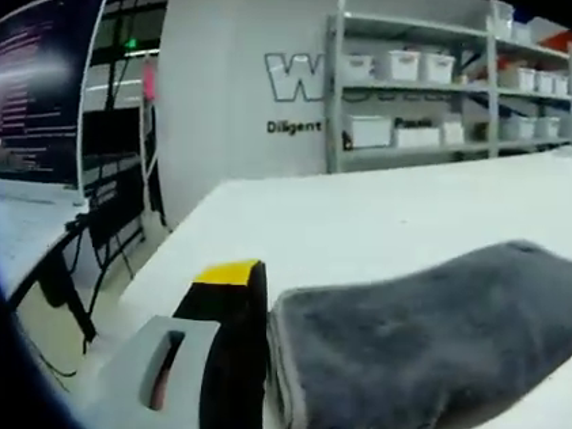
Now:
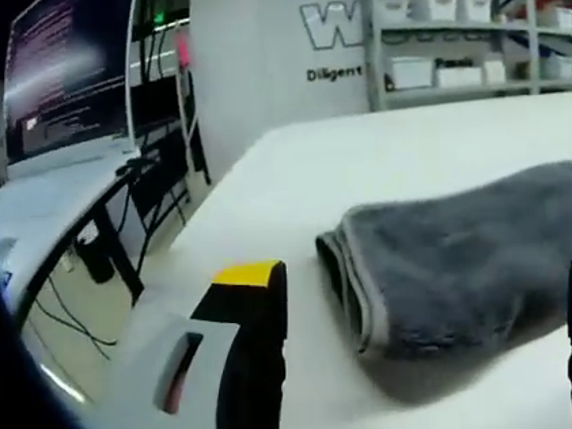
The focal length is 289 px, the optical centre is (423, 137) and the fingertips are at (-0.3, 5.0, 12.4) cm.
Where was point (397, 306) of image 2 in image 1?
[318, 402]
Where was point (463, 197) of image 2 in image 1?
[404, 283]
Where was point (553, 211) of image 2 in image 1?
[497, 299]
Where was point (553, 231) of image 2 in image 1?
[492, 322]
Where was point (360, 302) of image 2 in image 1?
[283, 394]
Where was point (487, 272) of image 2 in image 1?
[417, 367]
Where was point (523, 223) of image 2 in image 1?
[462, 314]
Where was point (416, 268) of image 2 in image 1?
[344, 360]
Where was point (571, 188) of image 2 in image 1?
[517, 273]
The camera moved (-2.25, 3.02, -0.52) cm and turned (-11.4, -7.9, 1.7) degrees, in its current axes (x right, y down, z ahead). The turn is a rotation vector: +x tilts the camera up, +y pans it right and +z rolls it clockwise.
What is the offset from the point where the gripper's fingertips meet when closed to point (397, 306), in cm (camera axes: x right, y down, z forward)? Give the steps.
Match in image 1: (318, 402)
Lens distortion: too large to triangulate
Depth by eye: about 13.9 cm
Right of the camera: about -1.4 cm
Down from the camera: about 9.3 cm
Offset = (right, down, depth) - fingertips = (-1.4, 9.3, 13.9) - (-0.3, 5.0, 12.4) = (-1.1, 4.3, 1.5) cm
Would the fingertips close on that exact spot? no
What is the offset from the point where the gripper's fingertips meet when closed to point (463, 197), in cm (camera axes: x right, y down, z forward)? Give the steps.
Match in image 1: (404, 283)
Lens distortion: too large to triangulate
Depth by eye: about 30.4 cm
Right of the camera: about 4.4 cm
Down from the camera: about 6.4 cm
Offset = (right, down, depth) - fingertips = (4.4, 6.4, 30.4) - (-0.3, 5.0, 12.4) = (4.7, 1.4, 18.0) cm
Would the fingertips close on that exact spot? no
